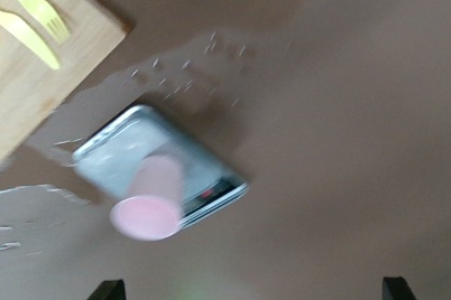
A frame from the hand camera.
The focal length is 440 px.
1. how much further does the gripper need to advance to be level with the cup at (x=147, y=202)
Reply in plain English.
About 31.8 cm.
2. What distance along the pointing axis separates the jaws from the scale at (x=113, y=150)? Reply in plain English.
39.1 cm from the fingertips.
3. Does reaching the cup at (x=147, y=202) mean moving the hand left or right? Reply in plain English.
I'm going with left.
4. sideways offset the scale at (x=113, y=150) vs gripper
Reply in plain English.
Estimate: 20.3 cm to the left.
